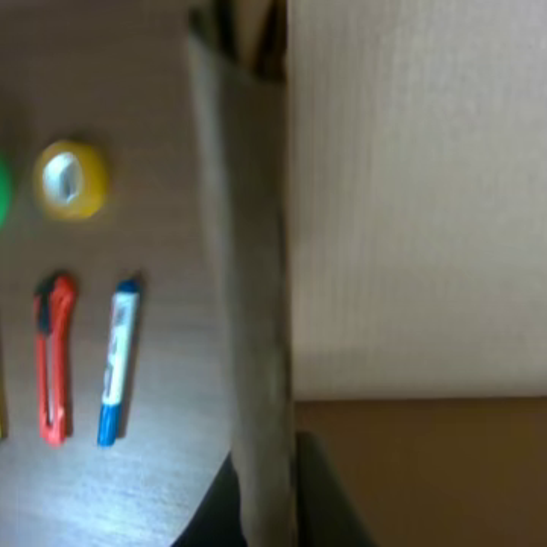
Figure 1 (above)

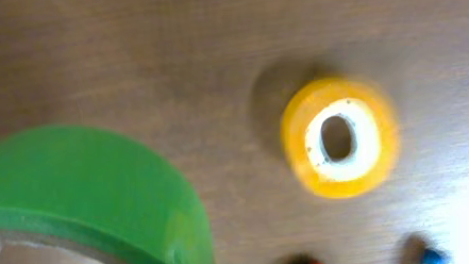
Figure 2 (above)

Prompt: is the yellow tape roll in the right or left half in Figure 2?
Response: Right

